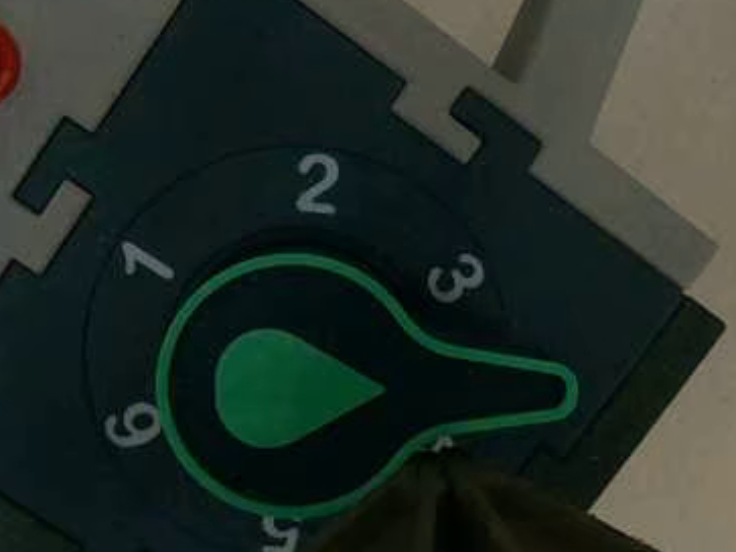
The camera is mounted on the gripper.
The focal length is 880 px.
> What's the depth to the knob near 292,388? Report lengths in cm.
About 13 centimeters.
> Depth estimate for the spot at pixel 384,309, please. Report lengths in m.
Roughly 0.13 meters.
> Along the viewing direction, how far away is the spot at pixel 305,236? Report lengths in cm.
15 centimeters from the camera.
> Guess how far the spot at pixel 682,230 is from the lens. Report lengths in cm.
16 centimeters or so.
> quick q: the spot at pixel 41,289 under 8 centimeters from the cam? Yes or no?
no
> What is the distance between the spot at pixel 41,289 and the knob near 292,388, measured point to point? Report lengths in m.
Straight line: 0.05 meters.
